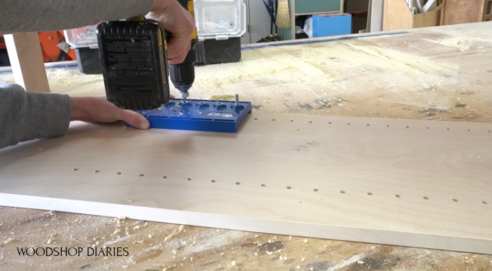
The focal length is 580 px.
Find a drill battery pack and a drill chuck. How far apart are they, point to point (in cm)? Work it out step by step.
Drill battery pack: at (134, 63), depth ~ 80.1 cm
Drill chuck: at (184, 72), depth ~ 91.3 cm
Difference in the image plane ~ 5.7 cm
Depth difference = 91.3 - 80.1 = 11.2 cm
Straight-line distance = sqrt(difference in the image plane**2 + depth difference**2) = sqrt(5.7**2 + 11.2**2) = 12.6 cm
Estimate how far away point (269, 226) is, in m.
0.700
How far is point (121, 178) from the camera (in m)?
0.781
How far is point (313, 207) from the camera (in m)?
0.714
